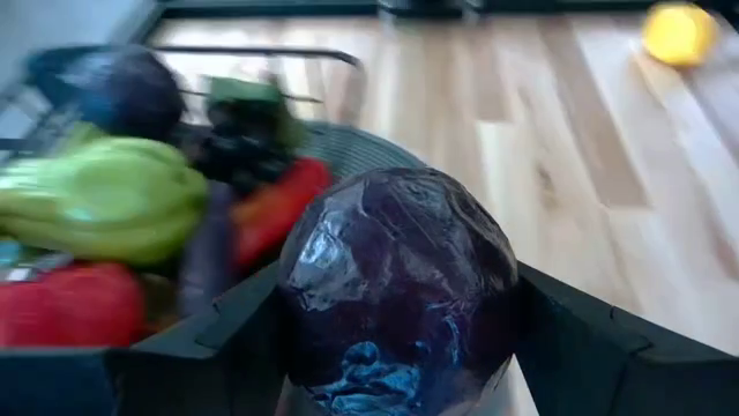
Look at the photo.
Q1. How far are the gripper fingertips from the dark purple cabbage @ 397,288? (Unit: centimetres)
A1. It's 3.5 centimetres.

